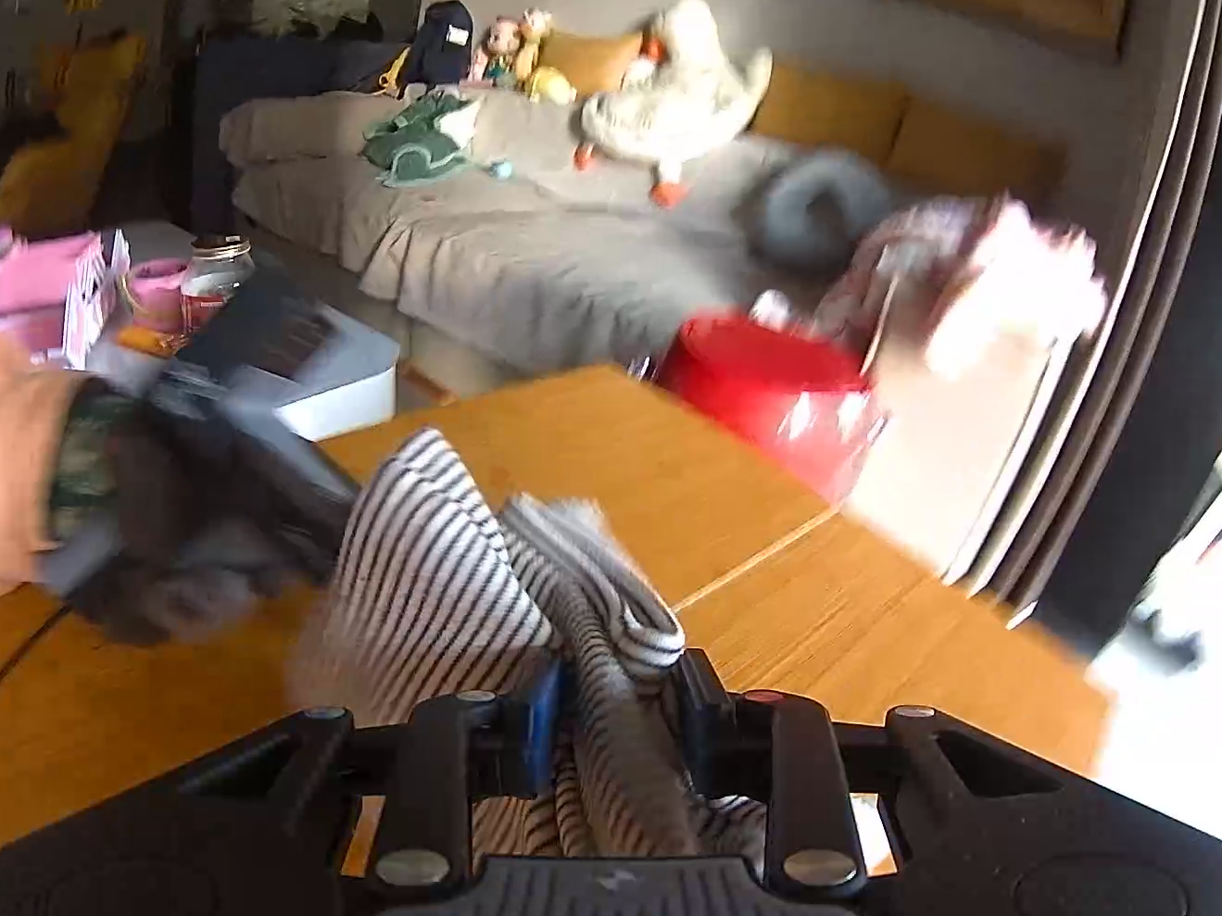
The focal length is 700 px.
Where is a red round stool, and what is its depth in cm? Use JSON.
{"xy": [795, 394], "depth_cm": 64.6}
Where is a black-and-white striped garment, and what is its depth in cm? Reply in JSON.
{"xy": [446, 595], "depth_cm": 14.3}
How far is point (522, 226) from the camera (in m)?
1.444
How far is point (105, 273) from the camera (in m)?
0.863
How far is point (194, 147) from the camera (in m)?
2.030
